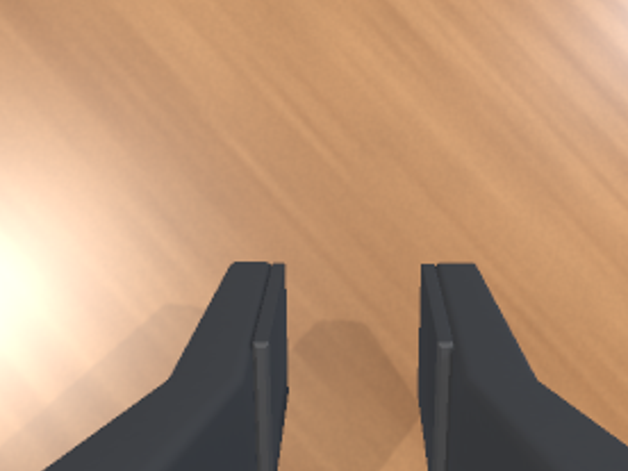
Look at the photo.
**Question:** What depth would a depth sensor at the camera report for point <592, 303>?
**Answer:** About 4.5 inches.

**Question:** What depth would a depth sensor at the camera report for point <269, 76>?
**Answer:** About 4.4 inches.

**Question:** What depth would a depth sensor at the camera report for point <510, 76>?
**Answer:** About 4.5 inches.

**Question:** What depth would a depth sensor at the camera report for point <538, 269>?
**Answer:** About 4.5 inches.

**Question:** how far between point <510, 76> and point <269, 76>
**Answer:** It comes to 1.5 inches.

